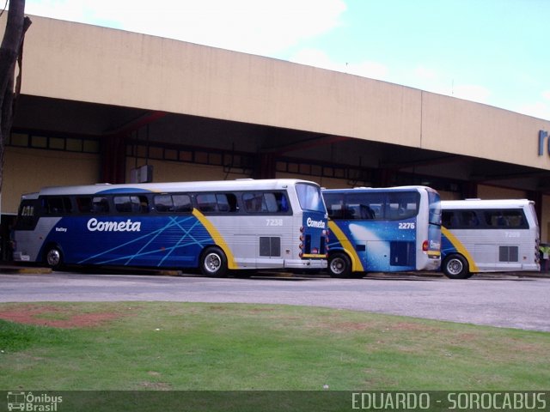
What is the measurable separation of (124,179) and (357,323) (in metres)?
23.2

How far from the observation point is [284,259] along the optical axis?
23.0 m

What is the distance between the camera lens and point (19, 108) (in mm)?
30047

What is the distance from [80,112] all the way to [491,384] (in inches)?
1063

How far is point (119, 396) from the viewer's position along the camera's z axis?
619cm

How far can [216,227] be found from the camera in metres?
24.0

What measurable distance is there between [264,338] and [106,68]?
758 inches

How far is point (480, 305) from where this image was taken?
14.4 metres

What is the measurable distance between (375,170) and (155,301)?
30.4m

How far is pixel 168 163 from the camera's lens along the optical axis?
34.3 m

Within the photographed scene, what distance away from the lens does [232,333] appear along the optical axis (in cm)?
920

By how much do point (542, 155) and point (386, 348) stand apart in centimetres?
3445

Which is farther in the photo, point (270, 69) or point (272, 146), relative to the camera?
point (272, 146)

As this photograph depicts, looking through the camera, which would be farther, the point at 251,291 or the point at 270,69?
the point at 270,69

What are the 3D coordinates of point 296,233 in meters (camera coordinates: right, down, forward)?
(0.62, 0.80, 22.84)

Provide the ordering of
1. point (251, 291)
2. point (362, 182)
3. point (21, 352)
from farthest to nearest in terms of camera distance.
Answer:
point (362, 182) > point (251, 291) > point (21, 352)

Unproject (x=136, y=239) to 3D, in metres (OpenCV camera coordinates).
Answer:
(-4.57, 1.12, 25.44)

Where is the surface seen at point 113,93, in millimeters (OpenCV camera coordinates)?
(-5494, -3853, 26359)

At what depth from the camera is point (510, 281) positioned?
26328 millimetres

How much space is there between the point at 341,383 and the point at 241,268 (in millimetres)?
16783

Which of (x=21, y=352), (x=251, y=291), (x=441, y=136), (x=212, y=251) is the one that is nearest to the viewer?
(x=21, y=352)

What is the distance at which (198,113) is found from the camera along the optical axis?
2805cm

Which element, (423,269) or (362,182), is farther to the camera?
(362,182)
